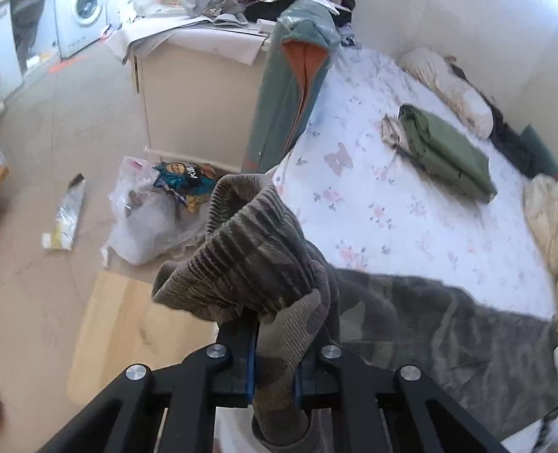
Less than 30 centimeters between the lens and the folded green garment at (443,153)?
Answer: nope
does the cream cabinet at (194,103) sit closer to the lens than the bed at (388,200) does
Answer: nope
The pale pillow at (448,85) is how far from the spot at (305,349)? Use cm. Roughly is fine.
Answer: roughly 140 centimeters
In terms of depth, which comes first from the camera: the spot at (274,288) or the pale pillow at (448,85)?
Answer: the spot at (274,288)
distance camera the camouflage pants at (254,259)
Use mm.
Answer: roughly 90 millimeters
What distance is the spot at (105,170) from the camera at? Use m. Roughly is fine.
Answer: roughly 0.85 meters
